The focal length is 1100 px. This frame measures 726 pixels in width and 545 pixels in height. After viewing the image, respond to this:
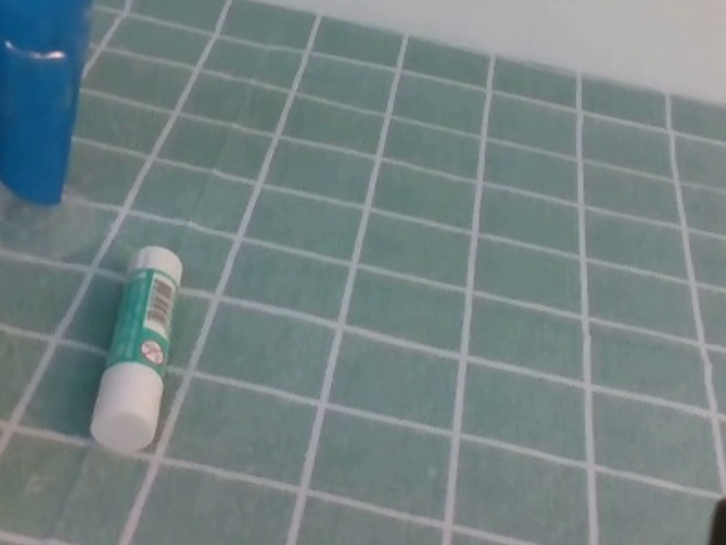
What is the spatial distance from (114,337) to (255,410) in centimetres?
5.5

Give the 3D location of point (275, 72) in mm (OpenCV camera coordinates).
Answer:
(-45, -103, 568)

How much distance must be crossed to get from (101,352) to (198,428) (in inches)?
1.90

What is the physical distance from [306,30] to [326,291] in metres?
0.216

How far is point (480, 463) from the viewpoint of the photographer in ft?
1.275

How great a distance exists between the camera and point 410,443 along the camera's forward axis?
38.9 centimetres

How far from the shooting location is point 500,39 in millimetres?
623

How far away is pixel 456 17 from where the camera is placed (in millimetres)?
619

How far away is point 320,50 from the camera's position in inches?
23.36

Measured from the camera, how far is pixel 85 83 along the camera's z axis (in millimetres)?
527

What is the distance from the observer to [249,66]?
1.860ft

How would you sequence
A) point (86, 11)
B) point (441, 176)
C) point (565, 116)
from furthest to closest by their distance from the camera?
point (565, 116), point (441, 176), point (86, 11)

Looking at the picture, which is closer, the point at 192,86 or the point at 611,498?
the point at 611,498

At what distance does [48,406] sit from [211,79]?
0.232 metres

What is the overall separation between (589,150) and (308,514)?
0.284m

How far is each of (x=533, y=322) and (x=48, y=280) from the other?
0.193m

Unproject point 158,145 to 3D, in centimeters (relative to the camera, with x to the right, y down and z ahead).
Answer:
(-9.3, -5.8, 49.9)

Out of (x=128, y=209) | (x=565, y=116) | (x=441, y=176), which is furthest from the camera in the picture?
(x=565, y=116)

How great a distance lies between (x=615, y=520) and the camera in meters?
0.382

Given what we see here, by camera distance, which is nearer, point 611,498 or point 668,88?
point 611,498

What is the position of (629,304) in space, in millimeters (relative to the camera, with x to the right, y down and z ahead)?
(114, 14, 475)

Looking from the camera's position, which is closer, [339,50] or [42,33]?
[42,33]

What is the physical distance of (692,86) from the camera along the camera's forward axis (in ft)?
2.055
